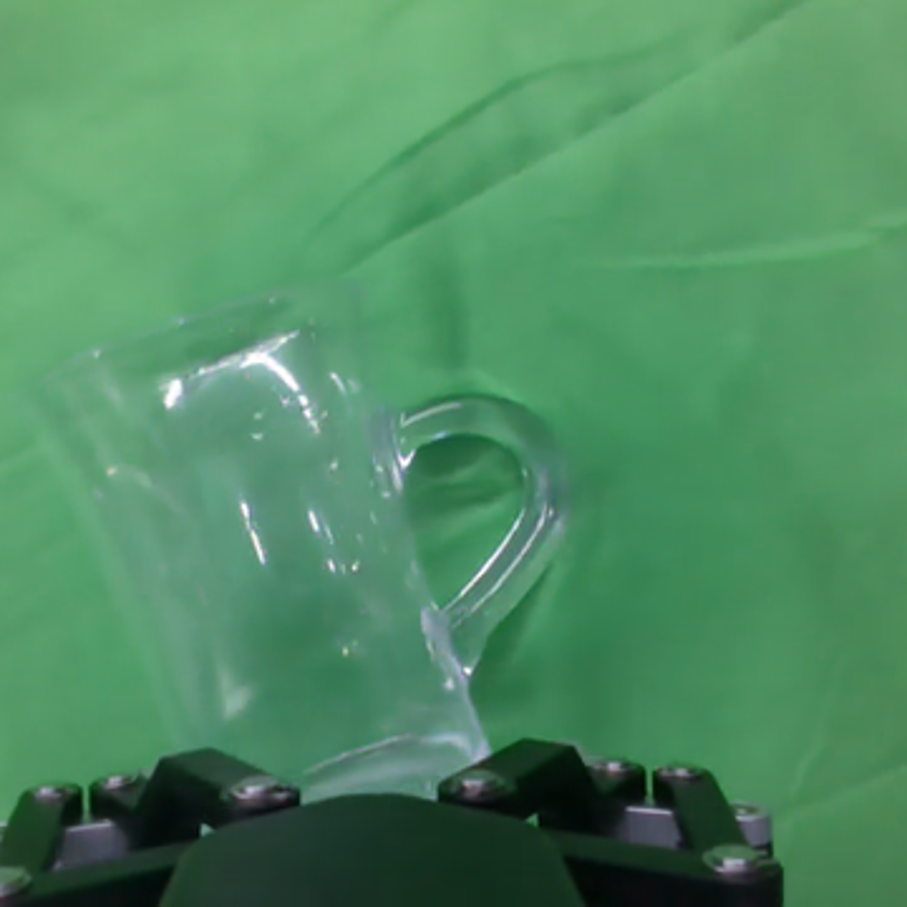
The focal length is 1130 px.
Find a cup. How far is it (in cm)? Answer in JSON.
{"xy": [225, 439], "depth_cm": 31.5}
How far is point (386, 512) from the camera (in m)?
0.310
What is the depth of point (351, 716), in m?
0.309
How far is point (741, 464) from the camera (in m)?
0.291
